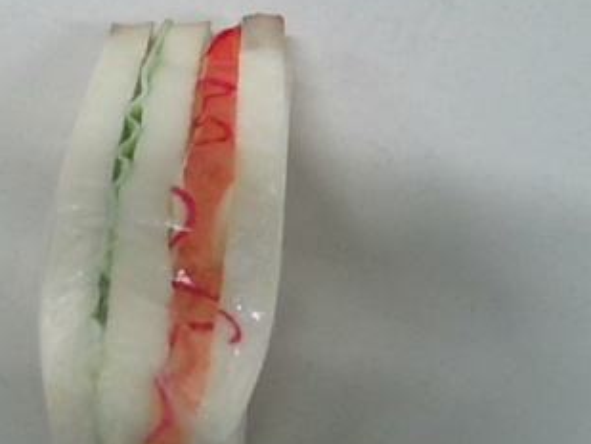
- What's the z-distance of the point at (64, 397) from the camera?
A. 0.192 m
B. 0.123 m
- B. 0.123 m
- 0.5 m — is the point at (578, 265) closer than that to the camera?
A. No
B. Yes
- B. Yes
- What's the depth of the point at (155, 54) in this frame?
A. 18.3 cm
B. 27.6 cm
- A. 18.3 cm
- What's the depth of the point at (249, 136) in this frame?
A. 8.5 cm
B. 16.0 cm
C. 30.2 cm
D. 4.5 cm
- B. 16.0 cm
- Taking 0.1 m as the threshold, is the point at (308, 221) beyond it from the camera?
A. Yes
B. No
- A. Yes
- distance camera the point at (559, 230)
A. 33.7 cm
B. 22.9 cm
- B. 22.9 cm
